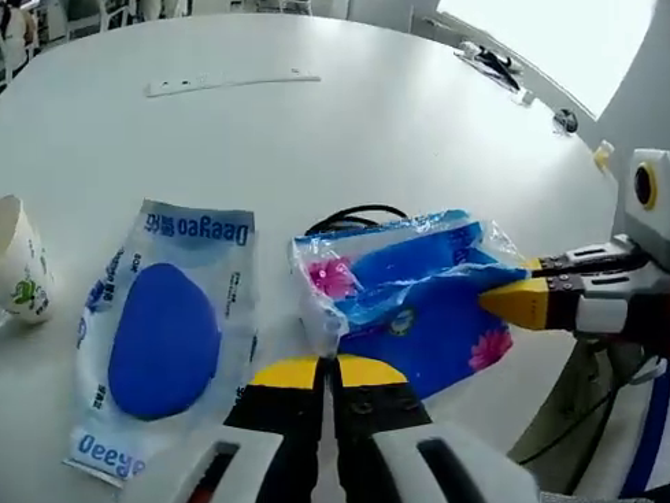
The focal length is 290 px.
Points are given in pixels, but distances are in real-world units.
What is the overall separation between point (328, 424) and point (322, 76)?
520mm

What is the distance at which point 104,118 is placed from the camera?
26.8cm

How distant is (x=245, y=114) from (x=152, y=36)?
0.50 meters

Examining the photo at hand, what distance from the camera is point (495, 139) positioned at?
515 millimetres

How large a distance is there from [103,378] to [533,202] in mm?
598

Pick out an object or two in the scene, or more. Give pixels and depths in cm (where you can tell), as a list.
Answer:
- thin white strip (232, 80): 37.9 cm
- black cable (345, 219)
- paper cup (3, 274)
- white table (293, 135): 32.8 cm
- blue flowered plastic pack (410, 306): 14.5 cm

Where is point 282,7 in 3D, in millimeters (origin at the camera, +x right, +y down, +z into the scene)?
(-539, -2539, 2193)

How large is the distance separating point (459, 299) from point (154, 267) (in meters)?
0.21

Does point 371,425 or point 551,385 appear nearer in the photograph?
point 371,425

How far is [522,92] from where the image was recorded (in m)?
1.10

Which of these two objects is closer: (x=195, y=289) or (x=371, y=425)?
(x=371, y=425)

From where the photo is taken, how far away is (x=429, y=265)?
0.557ft

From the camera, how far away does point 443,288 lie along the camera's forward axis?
15.3cm

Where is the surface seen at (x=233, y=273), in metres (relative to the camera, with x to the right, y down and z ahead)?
(-0.074, 0.017, 0.202)

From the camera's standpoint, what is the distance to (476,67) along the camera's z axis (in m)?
1.01

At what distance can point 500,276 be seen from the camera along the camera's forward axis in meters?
0.15

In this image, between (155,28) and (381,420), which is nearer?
(381,420)

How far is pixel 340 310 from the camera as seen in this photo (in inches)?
4.81
